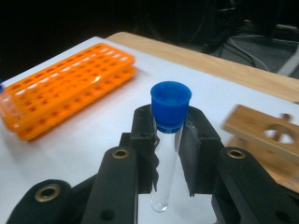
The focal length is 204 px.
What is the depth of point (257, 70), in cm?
42.1
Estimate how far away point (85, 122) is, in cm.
34.4
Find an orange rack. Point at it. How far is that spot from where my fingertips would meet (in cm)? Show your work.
Where the fingertips would meet: pixel (162, 123), depth: about 11.2 cm
Orange rack: pixel (70, 88), depth: about 34.7 cm
Ahead = object depth - fingertip depth = 34.7 - 11.2 = 23.5 cm
Right of the fingertips: about -13.8 cm
Down from the fingertips: about -4.7 cm
Straight-line distance = sqrt(ahead^2 + right^2 + down^2) = sqrt(23.5^2 + (-13.8)^2 + (-4.7)^2) = 27.7 cm
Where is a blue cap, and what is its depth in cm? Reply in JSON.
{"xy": [171, 110], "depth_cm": 6.9}
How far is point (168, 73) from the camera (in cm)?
42.0
